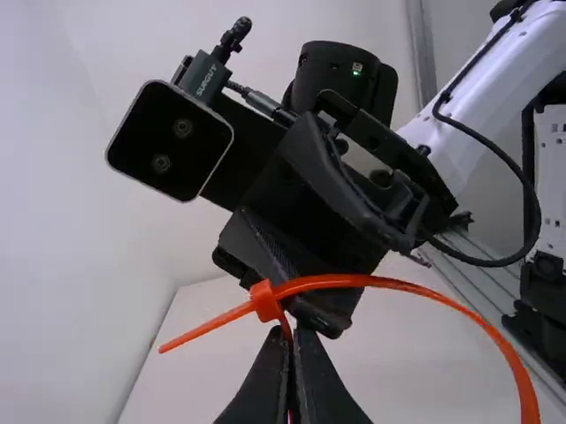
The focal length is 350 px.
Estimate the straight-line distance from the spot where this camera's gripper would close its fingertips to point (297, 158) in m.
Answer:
0.065

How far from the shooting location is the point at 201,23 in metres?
0.794

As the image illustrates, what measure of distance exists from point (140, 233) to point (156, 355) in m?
0.320

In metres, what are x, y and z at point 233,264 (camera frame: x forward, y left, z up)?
(0.172, 0.028, -0.025)

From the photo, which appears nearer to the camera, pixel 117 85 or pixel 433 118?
pixel 433 118

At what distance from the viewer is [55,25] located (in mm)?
769

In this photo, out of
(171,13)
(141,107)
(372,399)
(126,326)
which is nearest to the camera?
(141,107)

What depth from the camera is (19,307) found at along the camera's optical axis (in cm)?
49.2

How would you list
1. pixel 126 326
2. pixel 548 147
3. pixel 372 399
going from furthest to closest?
1. pixel 126 326
2. pixel 372 399
3. pixel 548 147

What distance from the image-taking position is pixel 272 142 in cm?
18.2

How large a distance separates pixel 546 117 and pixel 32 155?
0.758 m

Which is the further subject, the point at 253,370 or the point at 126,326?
the point at 126,326

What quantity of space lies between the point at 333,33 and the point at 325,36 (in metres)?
0.022

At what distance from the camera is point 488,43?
296 millimetres

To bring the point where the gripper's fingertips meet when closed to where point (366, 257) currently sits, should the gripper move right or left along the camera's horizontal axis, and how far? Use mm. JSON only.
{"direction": "right", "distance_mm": 34}

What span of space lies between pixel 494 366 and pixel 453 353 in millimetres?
60

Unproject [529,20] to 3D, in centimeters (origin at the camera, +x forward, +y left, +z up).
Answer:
(28.0, -19.5, 15.9)

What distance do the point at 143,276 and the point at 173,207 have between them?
0.658ft

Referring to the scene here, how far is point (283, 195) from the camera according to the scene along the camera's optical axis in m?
0.155

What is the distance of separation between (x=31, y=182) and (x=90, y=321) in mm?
266

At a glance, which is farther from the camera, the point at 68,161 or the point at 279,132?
the point at 68,161

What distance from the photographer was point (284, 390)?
0.205 feet

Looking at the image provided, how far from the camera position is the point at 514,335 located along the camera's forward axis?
0.523m

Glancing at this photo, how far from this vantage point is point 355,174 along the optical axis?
5.65 inches

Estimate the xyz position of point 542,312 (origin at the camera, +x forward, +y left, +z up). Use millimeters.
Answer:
(422, -311, -120)

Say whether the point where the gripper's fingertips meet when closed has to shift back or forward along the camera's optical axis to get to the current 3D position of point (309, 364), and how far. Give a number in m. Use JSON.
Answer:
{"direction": "back", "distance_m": 0.026}

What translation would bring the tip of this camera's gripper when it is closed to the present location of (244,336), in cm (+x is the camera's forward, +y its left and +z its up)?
(64.2, 9.9, -22.6)
